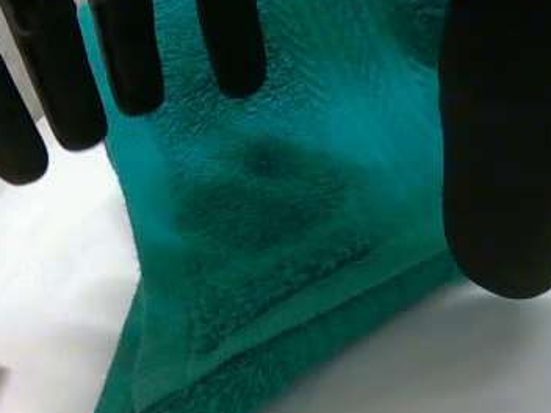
What is the distance between the camera and pixel (77, 199), in cm? around 32.9 centimeters
How do pixel (90, 365) and pixel (27, 94) compare, which is closer to the camera? pixel (90, 365)
Which one's further back, pixel (105, 227) or pixel (69, 374)? pixel (105, 227)
Tell me the distance from the viewpoint to pixel (10, 271). Answer in cm. around 29.6 centimeters
If I drew a straight line from pixel (69, 374) to pixel (10, 271), how long would it be, in cm? around 12.6 centimeters
In this picture, how far from the camera is pixel (64, 379), in cm? around 19.0 centimeters
